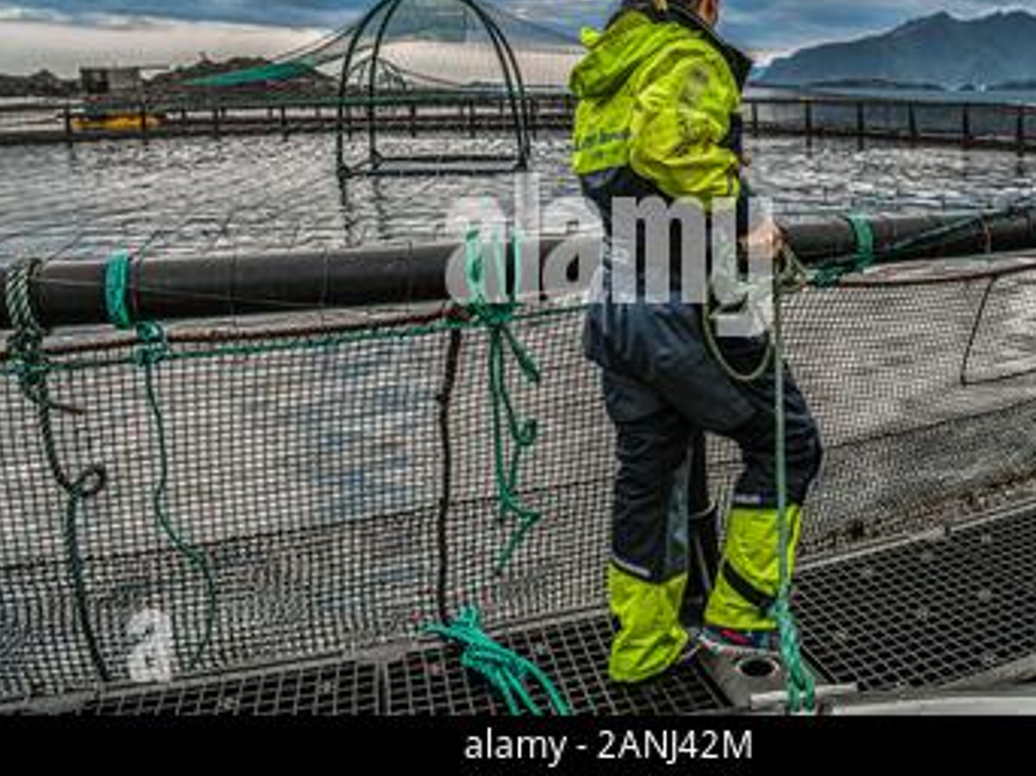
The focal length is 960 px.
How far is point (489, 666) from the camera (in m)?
2.381
